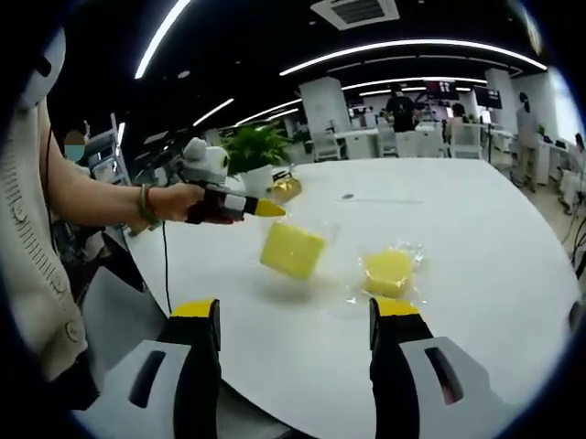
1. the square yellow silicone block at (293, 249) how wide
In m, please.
0.09 m
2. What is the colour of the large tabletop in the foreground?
White
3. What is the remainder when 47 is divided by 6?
Five
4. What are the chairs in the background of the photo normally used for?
Chairs are normally used for sitting on.
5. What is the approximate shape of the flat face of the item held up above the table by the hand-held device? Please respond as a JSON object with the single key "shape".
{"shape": "square"}
